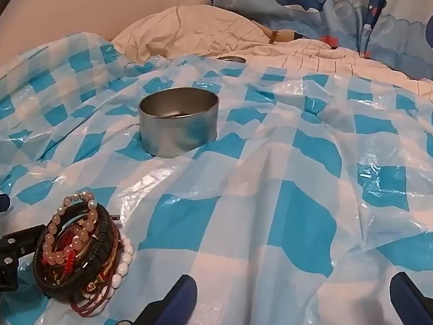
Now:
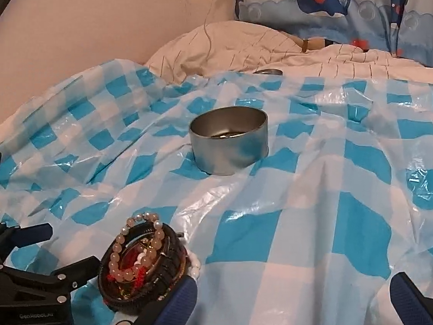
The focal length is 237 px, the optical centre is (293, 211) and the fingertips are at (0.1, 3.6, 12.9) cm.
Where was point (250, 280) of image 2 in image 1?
[180, 270]
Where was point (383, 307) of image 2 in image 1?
[323, 308]
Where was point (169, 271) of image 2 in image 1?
[99, 255]
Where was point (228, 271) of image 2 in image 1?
[159, 259]
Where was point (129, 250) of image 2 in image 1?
[65, 231]
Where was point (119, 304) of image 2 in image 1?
[51, 290]
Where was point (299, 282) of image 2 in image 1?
[231, 275]
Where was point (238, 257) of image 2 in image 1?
[170, 244]
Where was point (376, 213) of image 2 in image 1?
[321, 206]
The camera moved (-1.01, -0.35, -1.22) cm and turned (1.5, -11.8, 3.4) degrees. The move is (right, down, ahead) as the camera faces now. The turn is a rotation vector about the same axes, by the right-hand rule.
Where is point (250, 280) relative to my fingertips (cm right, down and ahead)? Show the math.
Same point in image 1: (180, 270)
Lens distortion: too large to triangulate
Depth by eye ≈ 15.0 cm
Right of the camera ≈ -2.8 cm
Down from the camera ≈ 4.6 cm
From the fingertips = (right, down, depth) - fingertips = (-2.8, 4.6, 15.0) - (0.1, 3.6, 12.9) = (-2.9, 1.0, 2.1) cm
Between the fingers? no
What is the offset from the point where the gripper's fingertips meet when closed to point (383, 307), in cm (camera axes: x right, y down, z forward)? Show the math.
Same point in image 1: (323, 308)
Lens distortion: too large to triangulate
Depth by eye ≈ 12.7 cm
Right of the camera ≈ 5.5 cm
Down from the camera ≈ 5.8 cm
From the fingertips = (right, down, depth) - fingertips = (5.5, 5.8, 12.7) - (0.1, 3.6, 12.9) = (5.4, 2.2, -0.2) cm
Between the fingers? no
